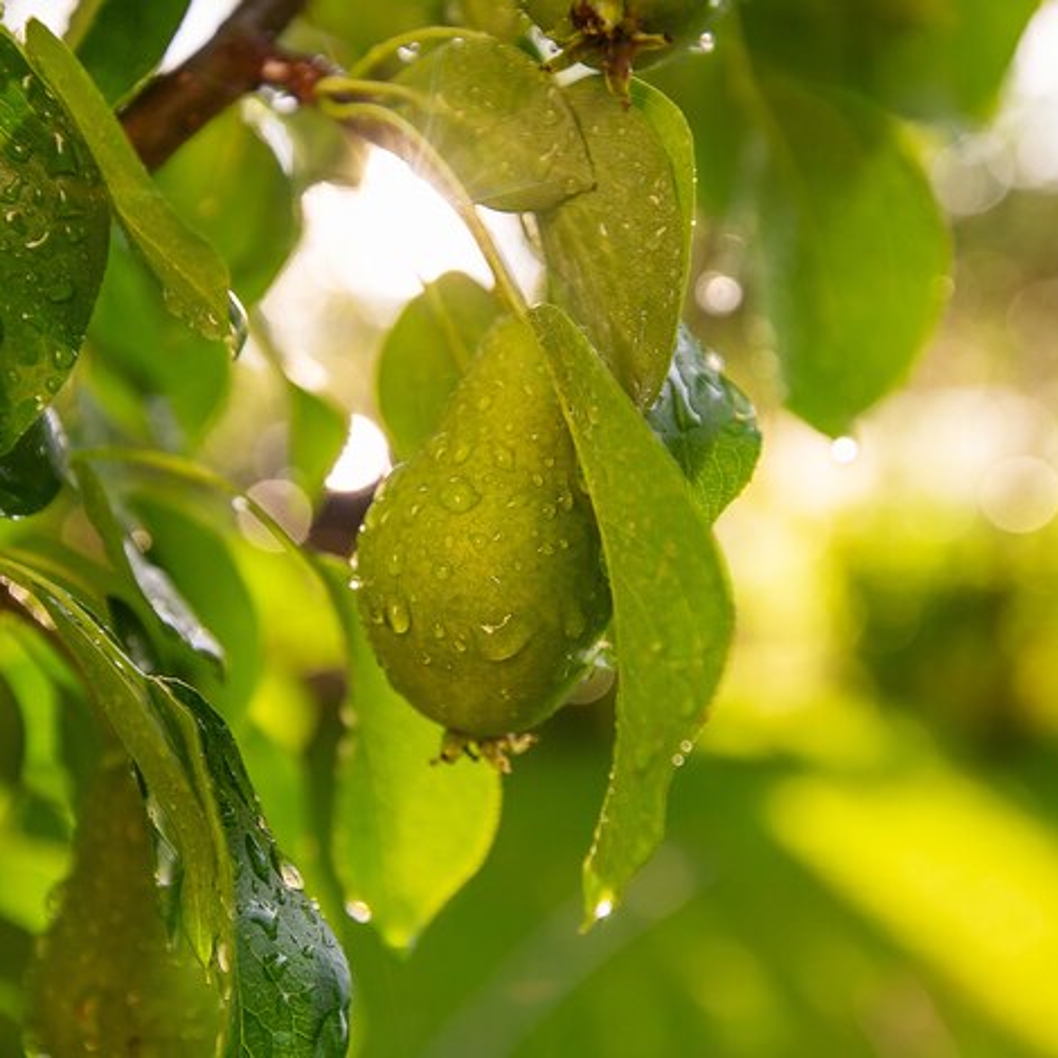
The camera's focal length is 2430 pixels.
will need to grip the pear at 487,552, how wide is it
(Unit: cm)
3 centimeters
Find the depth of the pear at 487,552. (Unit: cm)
32 centimeters
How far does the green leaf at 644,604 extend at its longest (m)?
0.07 meters
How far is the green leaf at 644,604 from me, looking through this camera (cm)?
28 centimeters
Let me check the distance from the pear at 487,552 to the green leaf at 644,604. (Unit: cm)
4 centimeters
